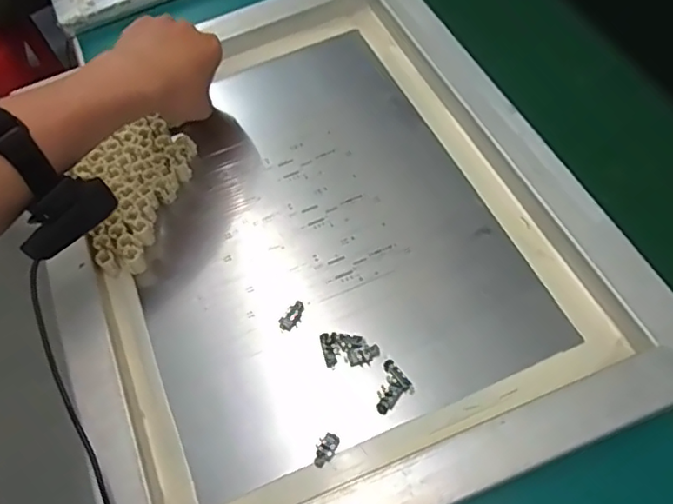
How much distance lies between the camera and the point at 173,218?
52.1cm

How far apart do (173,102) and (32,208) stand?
0.144m

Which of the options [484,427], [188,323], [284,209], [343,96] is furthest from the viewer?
[343,96]

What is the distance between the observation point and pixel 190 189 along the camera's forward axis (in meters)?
0.535

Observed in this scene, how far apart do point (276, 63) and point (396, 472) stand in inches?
17.08

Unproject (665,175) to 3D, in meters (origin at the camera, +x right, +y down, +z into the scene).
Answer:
(0.406, -0.093, 0.759)

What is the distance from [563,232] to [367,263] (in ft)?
0.501

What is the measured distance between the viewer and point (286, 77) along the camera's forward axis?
0.610 meters

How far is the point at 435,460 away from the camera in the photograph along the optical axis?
1.202ft

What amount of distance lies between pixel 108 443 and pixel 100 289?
0.449 feet

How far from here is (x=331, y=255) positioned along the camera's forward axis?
0.483 metres

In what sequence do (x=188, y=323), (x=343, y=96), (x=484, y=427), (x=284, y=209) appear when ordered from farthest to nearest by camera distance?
(x=343, y=96)
(x=284, y=209)
(x=188, y=323)
(x=484, y=427)

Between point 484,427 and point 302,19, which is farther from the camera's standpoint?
point 302,19

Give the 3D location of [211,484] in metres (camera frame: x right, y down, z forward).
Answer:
(-0.086, 0.161, 0.389)

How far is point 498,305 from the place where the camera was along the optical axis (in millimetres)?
452

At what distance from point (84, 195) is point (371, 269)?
22.4cm

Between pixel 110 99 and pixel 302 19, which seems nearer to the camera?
pixel 110 99

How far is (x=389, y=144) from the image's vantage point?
543mm

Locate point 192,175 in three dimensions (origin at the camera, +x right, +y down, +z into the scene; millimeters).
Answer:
(-134, -70, 542)

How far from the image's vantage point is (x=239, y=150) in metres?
0.554

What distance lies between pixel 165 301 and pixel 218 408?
0.356ft

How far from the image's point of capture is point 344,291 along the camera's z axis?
0.464 m
